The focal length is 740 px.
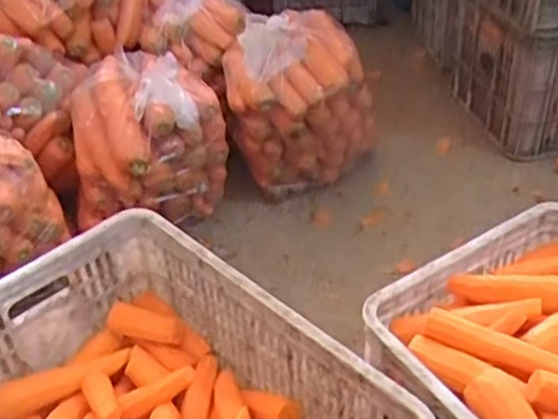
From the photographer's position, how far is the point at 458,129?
6.158 feet

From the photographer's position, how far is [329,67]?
1.412m

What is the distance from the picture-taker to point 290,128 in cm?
140.3

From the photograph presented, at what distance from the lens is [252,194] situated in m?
1.484

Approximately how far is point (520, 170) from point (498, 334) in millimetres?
820

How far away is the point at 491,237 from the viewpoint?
93.1 cm

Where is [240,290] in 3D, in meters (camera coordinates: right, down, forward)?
(-0.047, 0.099, 0.906)

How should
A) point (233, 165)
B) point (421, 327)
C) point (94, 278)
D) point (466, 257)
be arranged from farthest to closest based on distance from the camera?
point (233, 165) > point (94, 278) > point (466, 257) > point (421, 327)

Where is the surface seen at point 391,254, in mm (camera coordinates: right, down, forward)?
(203, 82, 1332)

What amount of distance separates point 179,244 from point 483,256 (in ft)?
1.290

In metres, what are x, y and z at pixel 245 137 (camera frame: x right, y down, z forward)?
(-0.065, -0.140, 1.448)

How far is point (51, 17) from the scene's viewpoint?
1448 mm

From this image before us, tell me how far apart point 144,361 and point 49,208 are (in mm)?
371

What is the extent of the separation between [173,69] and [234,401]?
0.631 meters

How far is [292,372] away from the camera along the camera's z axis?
894 mm

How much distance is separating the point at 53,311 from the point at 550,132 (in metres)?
1.178

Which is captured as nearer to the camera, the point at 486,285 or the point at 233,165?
the point at 486,285

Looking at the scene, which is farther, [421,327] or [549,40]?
[549,40]

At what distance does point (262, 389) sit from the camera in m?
0.977

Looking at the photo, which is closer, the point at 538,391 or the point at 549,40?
the point at 538,391

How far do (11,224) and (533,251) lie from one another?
75.0cm

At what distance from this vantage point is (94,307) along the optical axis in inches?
40.80

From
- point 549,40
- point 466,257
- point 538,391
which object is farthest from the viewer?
point 549,40
